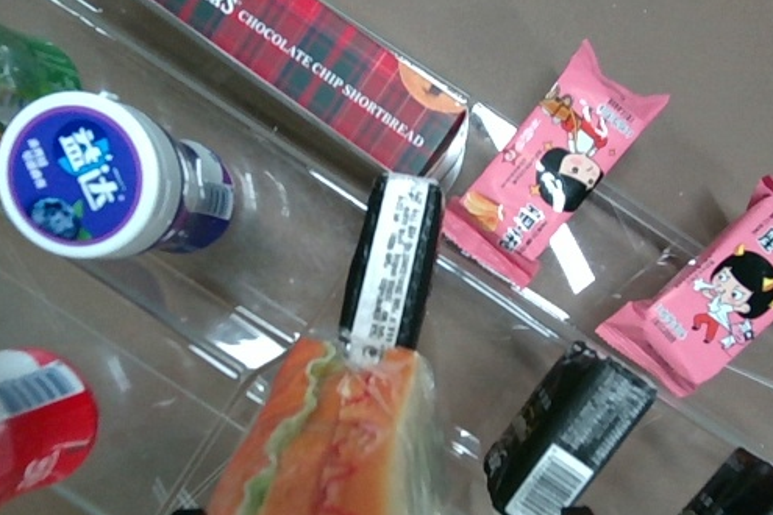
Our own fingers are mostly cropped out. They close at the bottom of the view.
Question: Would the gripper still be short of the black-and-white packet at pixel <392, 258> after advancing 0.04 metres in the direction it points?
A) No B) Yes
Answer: B

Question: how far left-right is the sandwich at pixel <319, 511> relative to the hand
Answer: Left: 0.6 inches

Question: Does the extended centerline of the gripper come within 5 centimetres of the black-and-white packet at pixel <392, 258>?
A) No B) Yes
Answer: A

